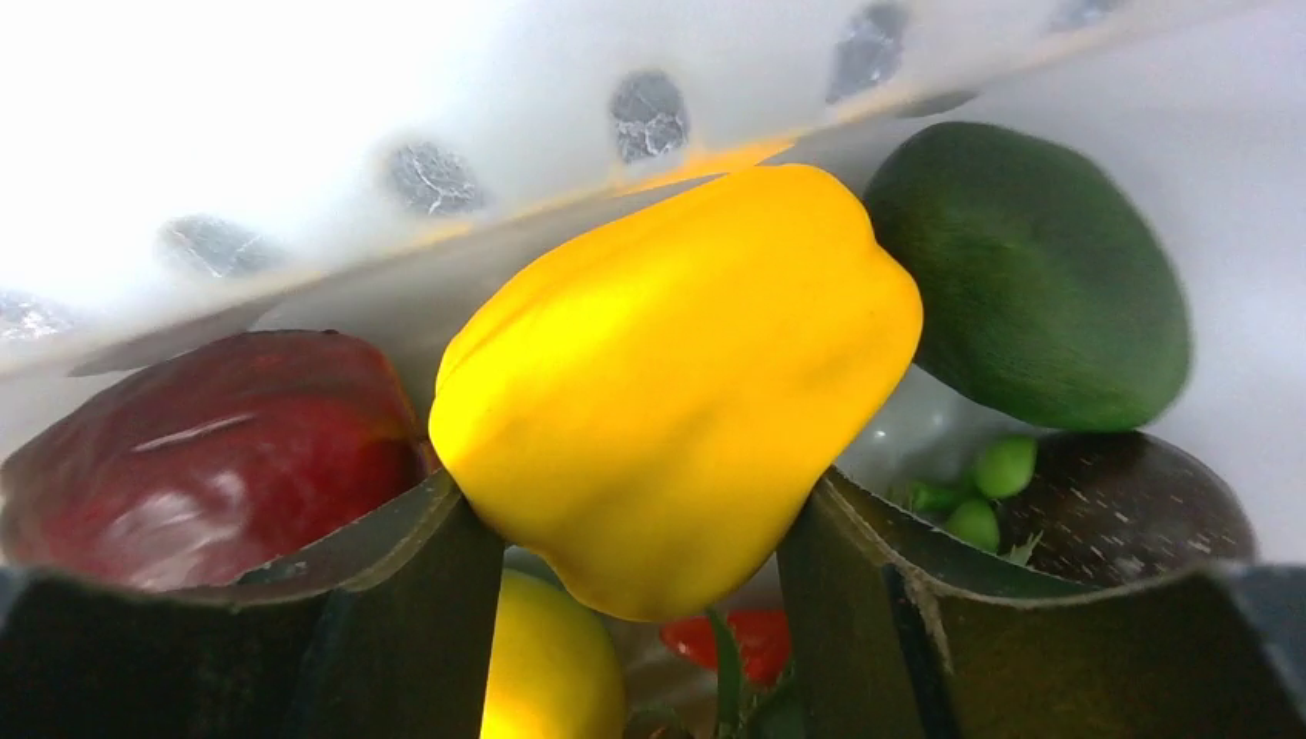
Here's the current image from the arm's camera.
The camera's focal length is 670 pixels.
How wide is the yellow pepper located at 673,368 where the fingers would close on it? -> 7.9 cm
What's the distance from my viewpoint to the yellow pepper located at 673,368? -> 9.8 cm
